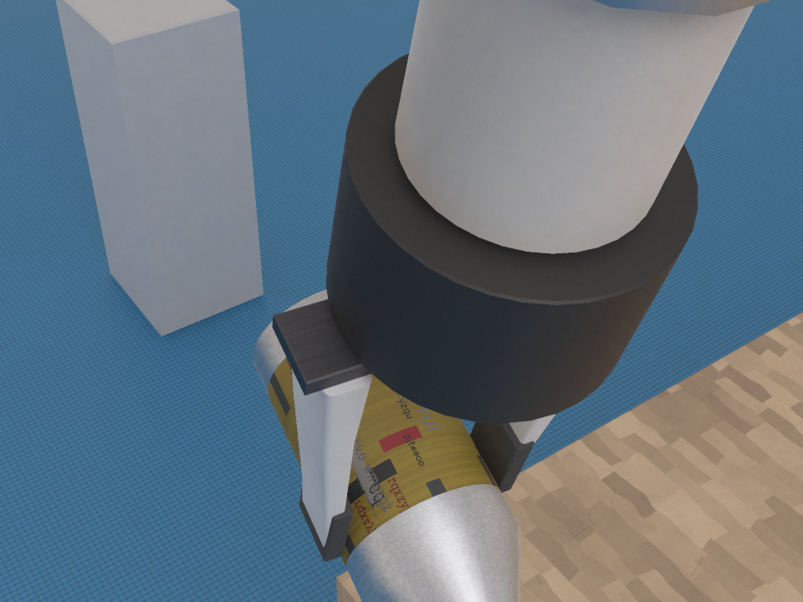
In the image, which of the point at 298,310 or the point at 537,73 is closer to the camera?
the point at 537,73

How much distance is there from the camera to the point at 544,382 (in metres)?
0.233

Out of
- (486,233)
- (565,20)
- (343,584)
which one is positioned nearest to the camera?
(565,20)

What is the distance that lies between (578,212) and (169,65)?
153.8cm

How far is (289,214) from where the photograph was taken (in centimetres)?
224.4

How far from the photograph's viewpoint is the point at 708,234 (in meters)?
2.214

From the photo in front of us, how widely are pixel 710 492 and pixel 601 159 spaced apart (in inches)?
20.59

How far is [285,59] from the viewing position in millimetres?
2771

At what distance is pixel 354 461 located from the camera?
345 mm

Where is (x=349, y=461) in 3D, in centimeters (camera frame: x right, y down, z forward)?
(-1.4, 4.3, 29.0)

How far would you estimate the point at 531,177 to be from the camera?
0.194 metres

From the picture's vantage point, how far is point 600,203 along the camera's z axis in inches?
7.88

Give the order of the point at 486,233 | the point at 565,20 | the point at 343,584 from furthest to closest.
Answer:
the point at 343,584
the point at 486,233
the point at 565,20

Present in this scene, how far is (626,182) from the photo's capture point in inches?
7.77

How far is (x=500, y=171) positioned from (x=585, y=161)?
0.61 inches

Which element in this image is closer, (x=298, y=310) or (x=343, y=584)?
(x=298, y=310)

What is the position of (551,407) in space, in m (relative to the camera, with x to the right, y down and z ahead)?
(0.034, 0.024, 0.245)

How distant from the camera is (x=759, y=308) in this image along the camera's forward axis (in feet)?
6.675

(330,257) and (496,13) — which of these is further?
(330,257)

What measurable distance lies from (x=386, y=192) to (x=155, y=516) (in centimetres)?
150.3

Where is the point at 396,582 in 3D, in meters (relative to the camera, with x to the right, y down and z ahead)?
(-0.001, 0.086, 0.329)

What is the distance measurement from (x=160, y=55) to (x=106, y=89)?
11.0 cm

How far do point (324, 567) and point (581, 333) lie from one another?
1.407m
